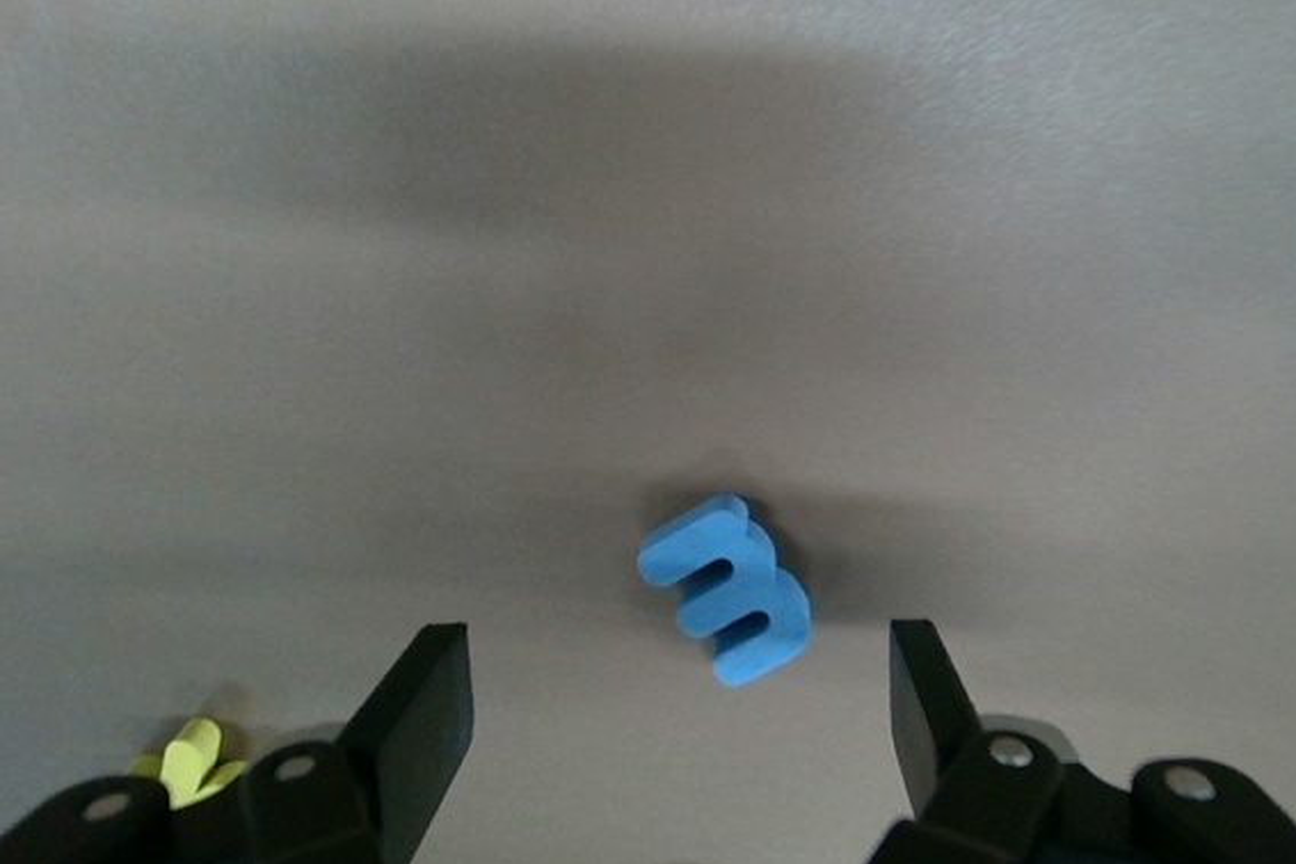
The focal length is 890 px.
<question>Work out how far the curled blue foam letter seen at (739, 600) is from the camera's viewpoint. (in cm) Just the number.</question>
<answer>17.8</answer>
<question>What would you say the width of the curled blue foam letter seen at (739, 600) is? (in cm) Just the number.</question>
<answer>2.5</answer>
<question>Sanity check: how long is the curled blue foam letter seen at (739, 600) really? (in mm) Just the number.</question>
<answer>37</answer>
